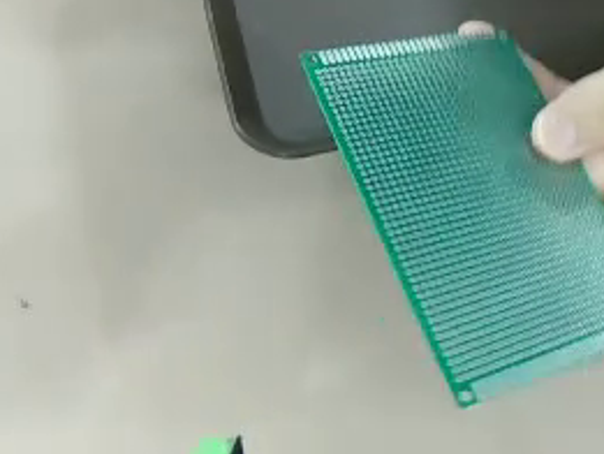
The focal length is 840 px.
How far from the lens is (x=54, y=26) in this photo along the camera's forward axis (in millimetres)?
694

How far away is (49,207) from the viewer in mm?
614

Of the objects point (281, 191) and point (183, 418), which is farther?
point (281, 191)

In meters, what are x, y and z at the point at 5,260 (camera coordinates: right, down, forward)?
(-0.224, 0.024, 0.598)

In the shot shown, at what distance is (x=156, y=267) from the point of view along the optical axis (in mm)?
586

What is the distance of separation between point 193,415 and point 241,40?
24.2 cm

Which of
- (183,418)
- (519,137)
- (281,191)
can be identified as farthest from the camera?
(281,191)

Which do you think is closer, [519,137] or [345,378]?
[519,137]

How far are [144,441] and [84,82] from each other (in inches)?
11.77

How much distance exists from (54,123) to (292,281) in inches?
9.43

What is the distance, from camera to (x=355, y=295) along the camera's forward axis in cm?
56.7

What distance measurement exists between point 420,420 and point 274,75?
0.237 meters

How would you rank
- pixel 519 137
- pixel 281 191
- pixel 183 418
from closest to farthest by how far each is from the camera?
pixel 519 137 → pixel 183 418 → pixel 281 191

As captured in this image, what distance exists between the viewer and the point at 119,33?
684 mm

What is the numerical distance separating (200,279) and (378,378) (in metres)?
0.143

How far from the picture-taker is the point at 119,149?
2.078ft

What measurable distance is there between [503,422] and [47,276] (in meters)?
0.337

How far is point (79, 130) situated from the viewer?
644 millimetres

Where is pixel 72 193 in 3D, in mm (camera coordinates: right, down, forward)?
(-176, -25, 618)

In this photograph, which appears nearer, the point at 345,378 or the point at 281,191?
the point at 345,378

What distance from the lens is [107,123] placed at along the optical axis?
64.4 centimetres

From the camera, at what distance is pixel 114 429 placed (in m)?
0.536

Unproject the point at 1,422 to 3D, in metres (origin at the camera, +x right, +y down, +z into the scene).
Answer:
(-0.212, 0.132, 0.542)
